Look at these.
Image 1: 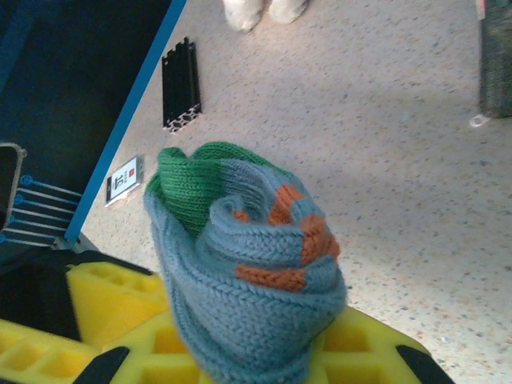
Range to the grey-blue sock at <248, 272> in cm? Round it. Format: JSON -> {"answer_cm": 6}
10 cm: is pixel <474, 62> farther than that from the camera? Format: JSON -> {"answer": true}
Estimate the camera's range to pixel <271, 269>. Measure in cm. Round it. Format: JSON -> {"answer_cm": 6}
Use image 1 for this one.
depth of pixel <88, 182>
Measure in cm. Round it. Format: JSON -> {"answer_cm": 62}
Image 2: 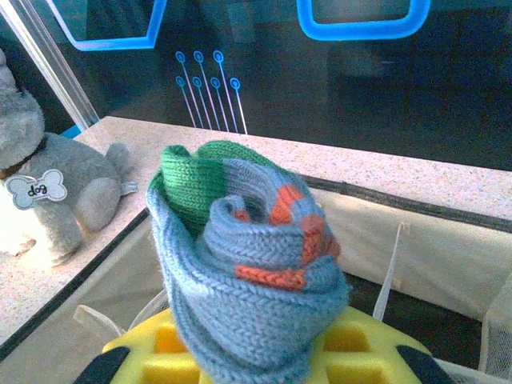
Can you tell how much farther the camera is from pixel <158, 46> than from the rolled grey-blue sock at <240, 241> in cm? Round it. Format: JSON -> {"answer_cm": 42}
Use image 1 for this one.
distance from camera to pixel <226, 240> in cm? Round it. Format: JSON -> {"answer_cm": 7}
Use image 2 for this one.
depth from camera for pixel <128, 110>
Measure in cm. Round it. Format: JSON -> {"answer_cm": 64}
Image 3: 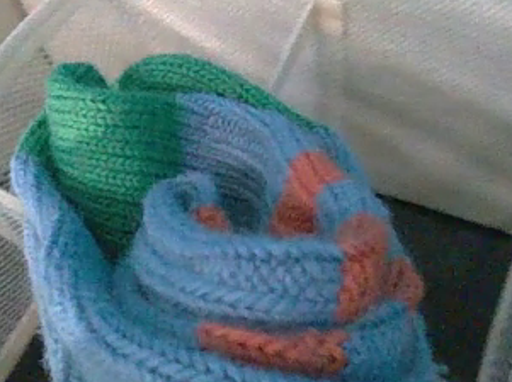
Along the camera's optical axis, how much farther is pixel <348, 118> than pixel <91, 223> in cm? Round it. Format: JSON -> {"answer_cm": 11}
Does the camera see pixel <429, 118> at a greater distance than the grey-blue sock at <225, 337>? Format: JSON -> {"answer": true}
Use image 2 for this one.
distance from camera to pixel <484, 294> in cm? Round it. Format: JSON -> {"answer_cm": 23}
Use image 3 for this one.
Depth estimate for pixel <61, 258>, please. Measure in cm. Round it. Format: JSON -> {"answer_cm": 7}
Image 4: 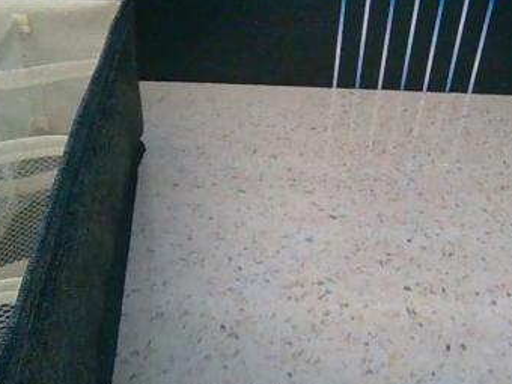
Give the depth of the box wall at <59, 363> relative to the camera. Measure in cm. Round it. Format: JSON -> {"answer_cm": 16}
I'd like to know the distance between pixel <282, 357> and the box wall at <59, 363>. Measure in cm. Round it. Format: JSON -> {"answer_cm": 12}
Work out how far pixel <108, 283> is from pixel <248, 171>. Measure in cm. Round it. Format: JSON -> {"answer_cm": 16}
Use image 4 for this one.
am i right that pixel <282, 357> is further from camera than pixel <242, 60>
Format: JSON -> {"answer": false}
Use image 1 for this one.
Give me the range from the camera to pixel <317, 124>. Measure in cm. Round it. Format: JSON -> {"answer_cm": 32}
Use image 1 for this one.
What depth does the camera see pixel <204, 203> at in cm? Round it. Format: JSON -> {"answer_cm": 9}
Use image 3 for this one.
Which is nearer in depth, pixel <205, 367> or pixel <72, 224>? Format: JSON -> {"answer": "pixel <205, 367>"}
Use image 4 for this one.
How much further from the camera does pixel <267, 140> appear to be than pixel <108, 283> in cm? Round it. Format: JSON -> {"answer_cm": 18}
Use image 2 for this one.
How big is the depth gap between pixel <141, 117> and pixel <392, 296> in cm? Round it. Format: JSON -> {"answer_cm": 37}
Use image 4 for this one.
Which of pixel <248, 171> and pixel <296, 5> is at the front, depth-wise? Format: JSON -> {"answer": "pixel <248, 171>"}
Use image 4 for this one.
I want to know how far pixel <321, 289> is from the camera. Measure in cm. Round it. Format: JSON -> {"answer_cm": 29}
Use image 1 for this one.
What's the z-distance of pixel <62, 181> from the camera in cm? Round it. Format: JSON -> {"answer_cm": 59}
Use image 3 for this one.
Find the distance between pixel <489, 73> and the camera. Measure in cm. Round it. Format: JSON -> {"answer_cm": 16}
